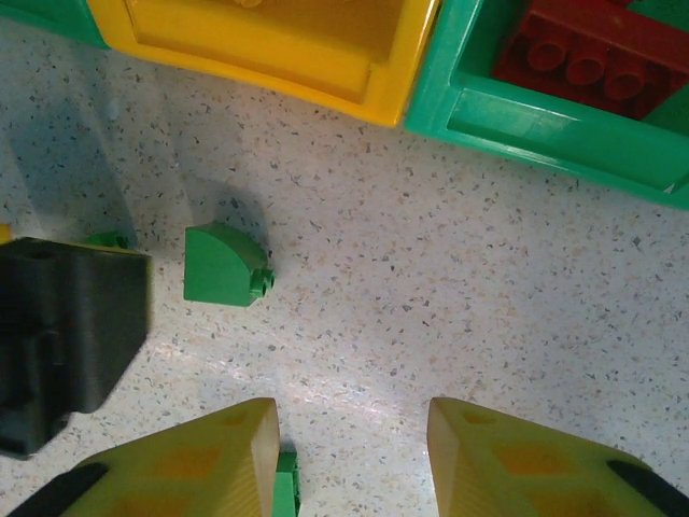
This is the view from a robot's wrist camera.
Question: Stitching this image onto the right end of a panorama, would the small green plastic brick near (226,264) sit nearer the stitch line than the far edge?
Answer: yes

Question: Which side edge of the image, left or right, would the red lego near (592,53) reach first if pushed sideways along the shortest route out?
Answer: right

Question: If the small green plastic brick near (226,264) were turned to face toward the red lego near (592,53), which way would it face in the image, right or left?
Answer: right

